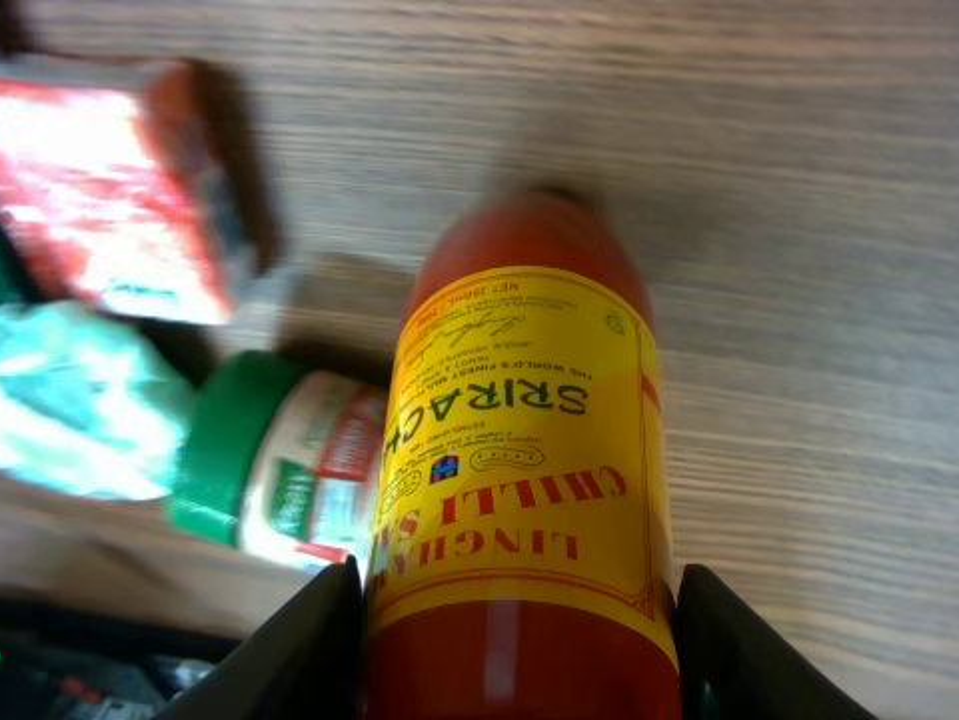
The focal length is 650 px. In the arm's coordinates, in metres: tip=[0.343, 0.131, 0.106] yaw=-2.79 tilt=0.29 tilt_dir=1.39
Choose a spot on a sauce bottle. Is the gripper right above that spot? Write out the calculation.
Sauce bottle: pixel (520, 601)
Where the gripper would land: (584, 224)
Offset right in the image ≈ 0.002 m
Offset up in the image ≈ 0.016 m (as if seen from straight overhead; perspective puts the point's pixel below the landing spot)
Image right, in the arm's axes = (cos(yaw), sin(yaw)) = (cos(-2.79), sin(-2.79)) = (-0.939, -0.344)
Image up, in the arm's axes = (-sin(yaw), cos(yaw)) = (0.344, -0.939)
Move = offset right * image right + offset up * image up = 0.002 * (-0.939, -0.344) + 0.016 * (0.344, -0.939) = (0.004, -0.016) m
Target = tip + move = (0.343, 0.131) + (0.004, -0.016) = (0.347, 0.115) m
Length of the move = sqrt(0.004^2 + (-0.016)^2) = 0.016 m
Lined up (within 0.02 m)? 0.016 < 0.02, so yes
